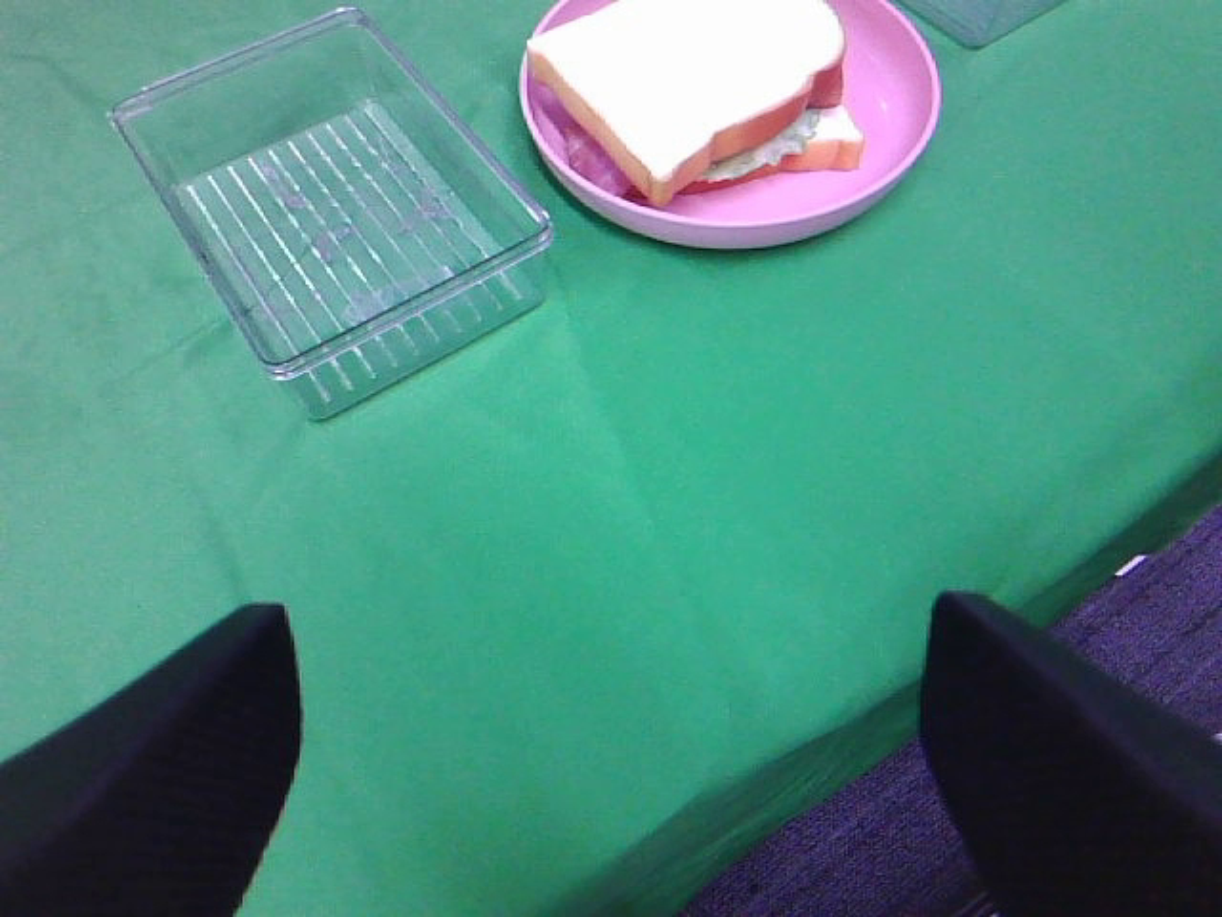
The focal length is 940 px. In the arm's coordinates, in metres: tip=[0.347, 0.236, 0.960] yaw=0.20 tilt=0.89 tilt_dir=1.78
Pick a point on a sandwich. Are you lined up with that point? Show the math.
Sandwich: at (684, 96)
Where the gripper would land if lowered straight down: (603, 854)
Gap right in the picture ~ 0.039 m
Gap up in the picture ~ 0.331 m
Picture right, in the arm's axes = (cos(yaw), sin(yaw)) = (cos(0.20), sin(0.20)) = (0.980, 0.199)
Picture up, in the arm's axes = (-sin(yaw), cos(yaw)) = (-0.199, 0.980)
Move = gap right * picture right + gap up * picture up = 0.039 * (0.980, 0.199) + 0.331 * (-0.199, 0.980) = (-0.028, 0.332) m
Target = tip + move = (0.347, 0.236) + (-0.028, 0.332) = (0.319, 0.568) m
Distance to move = sqrt((-0.028)**2 + 0.332**2) = 0.333 m
Lined up (within 0.02 m)? 0.333 >= 0.02, so no
